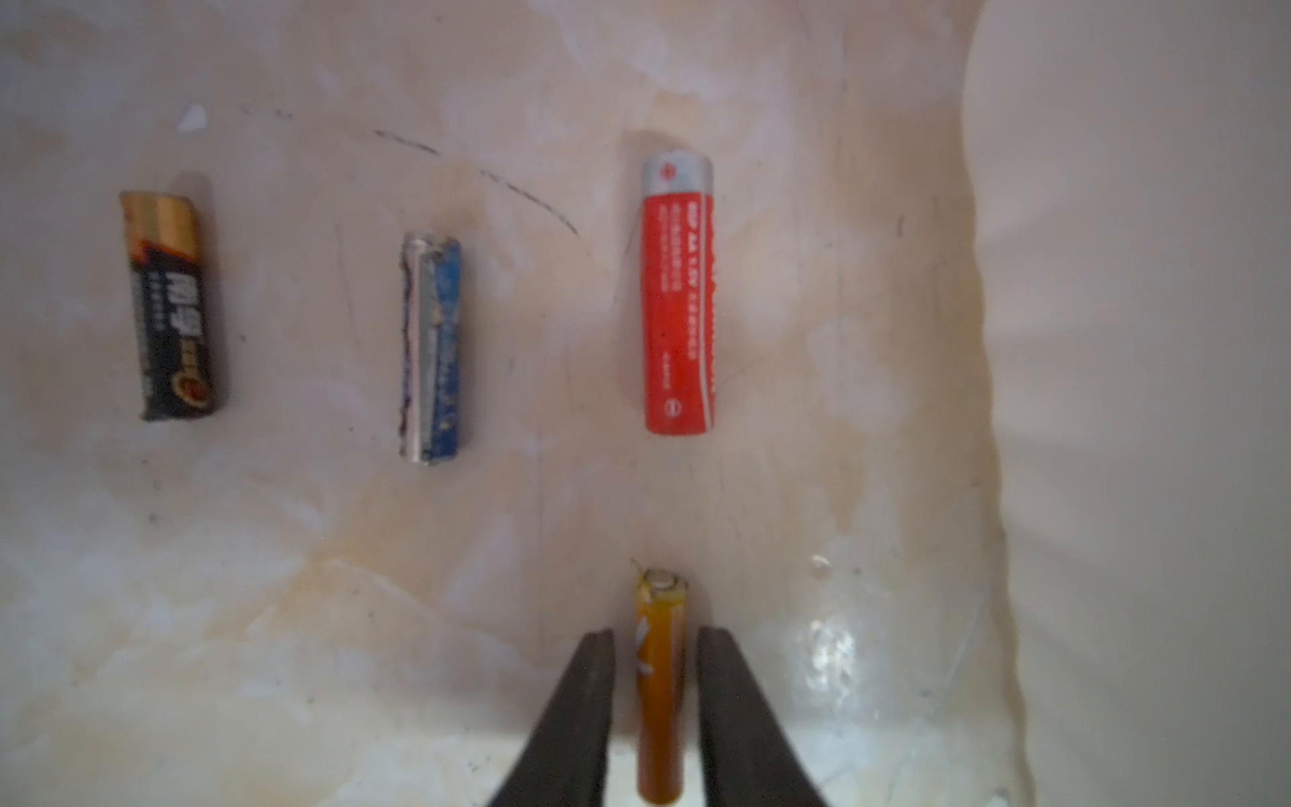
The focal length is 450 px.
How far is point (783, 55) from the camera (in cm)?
8.9
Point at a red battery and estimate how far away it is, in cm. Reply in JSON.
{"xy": [677, 299], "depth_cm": 8.2}
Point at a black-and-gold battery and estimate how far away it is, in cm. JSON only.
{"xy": [171, 308], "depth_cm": 9.1}
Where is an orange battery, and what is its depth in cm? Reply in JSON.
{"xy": [659, 686], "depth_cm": 9.3}
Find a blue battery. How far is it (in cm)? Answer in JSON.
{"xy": [432, 350], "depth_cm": 8.8}
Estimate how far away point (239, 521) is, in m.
0.101
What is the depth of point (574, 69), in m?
0.091
